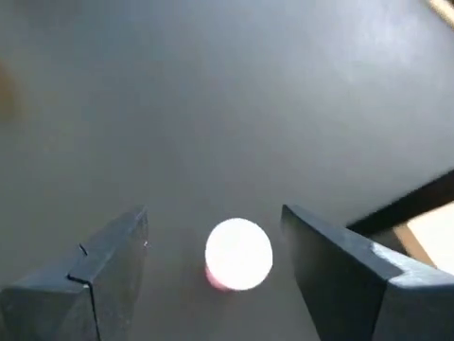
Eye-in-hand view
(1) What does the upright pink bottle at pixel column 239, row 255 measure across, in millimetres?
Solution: 27 mm
